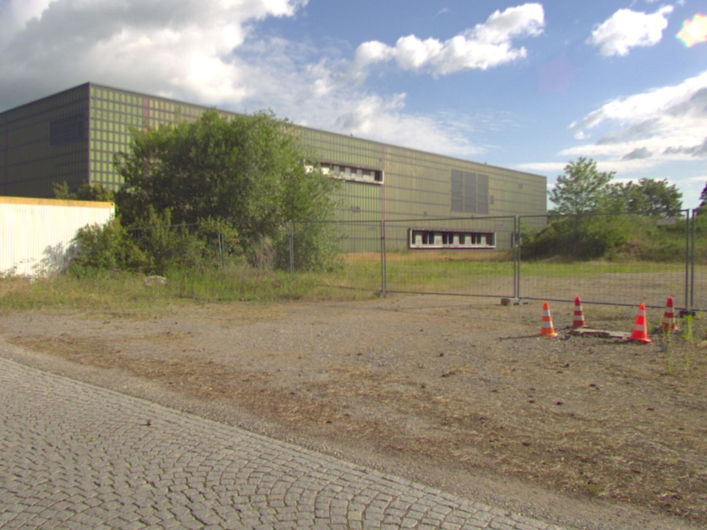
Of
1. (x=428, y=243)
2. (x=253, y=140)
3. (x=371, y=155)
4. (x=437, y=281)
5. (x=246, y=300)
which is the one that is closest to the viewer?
(x=246, y=300)

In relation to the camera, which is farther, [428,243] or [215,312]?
[428,243]

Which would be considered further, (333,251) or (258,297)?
(333,251)

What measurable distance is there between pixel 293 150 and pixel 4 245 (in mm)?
12193

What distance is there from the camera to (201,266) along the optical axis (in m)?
21.6

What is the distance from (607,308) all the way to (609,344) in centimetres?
508

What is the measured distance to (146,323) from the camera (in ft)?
36.5

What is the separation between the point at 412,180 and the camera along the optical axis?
61289mm

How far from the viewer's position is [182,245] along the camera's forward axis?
843 inches

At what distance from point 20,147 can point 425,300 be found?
116ft

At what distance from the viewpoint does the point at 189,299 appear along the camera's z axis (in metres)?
15.7

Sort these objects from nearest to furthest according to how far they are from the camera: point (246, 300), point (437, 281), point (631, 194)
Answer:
point (246, 300) < point (437, 281) < point (631, 194)

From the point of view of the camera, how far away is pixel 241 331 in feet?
33.0

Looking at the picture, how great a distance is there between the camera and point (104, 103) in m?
35.1

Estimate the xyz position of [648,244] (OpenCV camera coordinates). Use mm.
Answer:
(22924, -1674, 52389)

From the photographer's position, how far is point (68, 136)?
35.9m

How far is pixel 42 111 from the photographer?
124ft

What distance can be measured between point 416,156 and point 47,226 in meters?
46.5

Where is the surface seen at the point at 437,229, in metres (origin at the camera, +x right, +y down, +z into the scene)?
(8.29, -3.54, 64.77)

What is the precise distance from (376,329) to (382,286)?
848 cm

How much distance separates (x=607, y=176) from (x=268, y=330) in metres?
46.3

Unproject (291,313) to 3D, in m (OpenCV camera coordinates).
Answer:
(-1.30, 0.97, 13.11)

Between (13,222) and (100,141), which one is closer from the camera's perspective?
(13,222)
